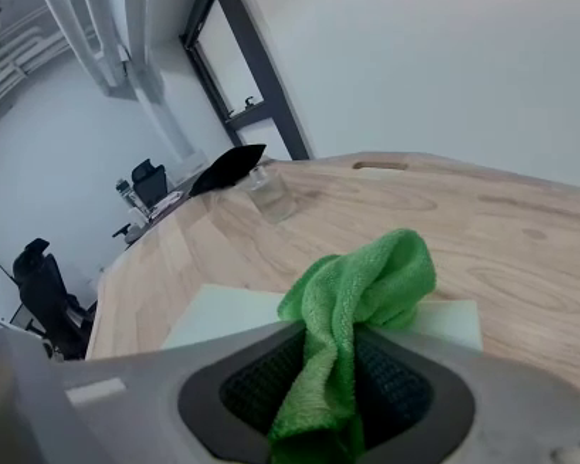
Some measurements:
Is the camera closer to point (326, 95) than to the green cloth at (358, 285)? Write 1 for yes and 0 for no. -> 0
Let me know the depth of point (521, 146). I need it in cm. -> 34.5 cm or so.
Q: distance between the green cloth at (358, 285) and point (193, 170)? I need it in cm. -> It's about 221.2 cm.
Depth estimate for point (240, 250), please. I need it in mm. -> Point (240, 250) sits about 365 mm away.
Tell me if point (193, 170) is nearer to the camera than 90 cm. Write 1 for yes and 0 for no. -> 0
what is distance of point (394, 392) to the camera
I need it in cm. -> Roughly 6.5 cm.
